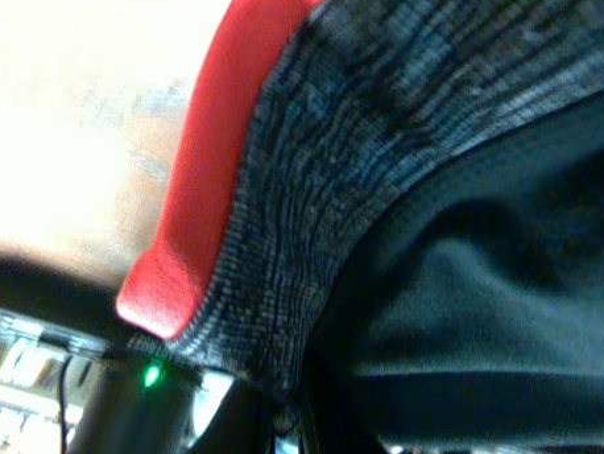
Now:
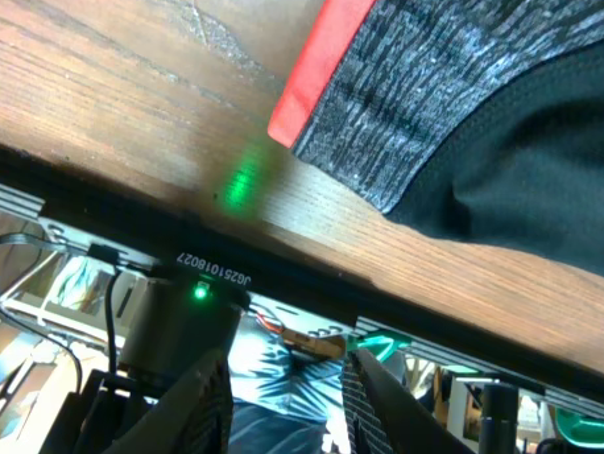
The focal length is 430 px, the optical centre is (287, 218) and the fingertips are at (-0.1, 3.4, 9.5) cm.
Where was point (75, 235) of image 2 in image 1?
[25, 326]
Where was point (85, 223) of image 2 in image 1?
[35, 313]
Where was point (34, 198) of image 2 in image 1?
out of view
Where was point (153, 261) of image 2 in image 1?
[104, 347]
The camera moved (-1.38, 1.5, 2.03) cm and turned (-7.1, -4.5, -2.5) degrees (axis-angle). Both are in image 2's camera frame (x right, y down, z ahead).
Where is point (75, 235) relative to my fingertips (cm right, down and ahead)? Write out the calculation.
In image 1: (25, 326)
Lens distortion: small
Corrected for the turn = (25, 326) rotated by (7.1, 4.5, 2.5) degrees = (71, 257)
Shift in y = 257 - 235 = 22 px
Pixels from centre = 257 - 218 = 39 px
Depth = (focal length * move down - pixels from centre * move ahead) / shift = (430 * 1.5 - 39 * 2.03) / 22 = (645 - 79.17) / 22 = 565.83 / 22 = 25.7 cm
Right of the camera = (x - centre x) * depth / focal length = (75 - 287) * 25.7 / 430 = -12.7 cm
Down from the camera = (y - centre y) * depth / focal length = (235 - 218) * 25.7 / 430 = 1.0 cm
Offset = (right, down, depth) - fingertips = (-12.7, 1.0, 25.7) - (-0.1, 3.4, 9.5) = (-12.6, -2.4, 16.2) cm
Between the fingers? no
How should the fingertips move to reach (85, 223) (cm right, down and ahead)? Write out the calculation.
In image 1: (35, 313)
Lens distortion: small
Corrected for the turn = (35, 313) rotated by (7.1, 4.5, 2.5) degrees = (80, 246)
Shift in y = 246 - 223 = 23 px
Pixels from centre = 246 - 218 = 28 px
Depth = (focal length * move down - pixels from centre * move ahead) / shift = (430 * 1.5 - 28 * 2.03) / 23 = (645 - 56.84) / 23 = 588.16 / 23 = 25.6 cm
Right of the camera = (x - centre x) * depth / focal length = (85 - 287) * 25.6 / 430 = -12.0 cm
Down from the camera = (y - centre y) * depth / focal length = (223 - 218) * 25.6 / 430 = 0.3 cm
Offset = (right, down, depth) - fingertips = (-12.0, 0.3, 25.6) - (-0.1, 3.4, 9.5) = (-11.9, -3.1, 16.1) cm
Between the fingers? no
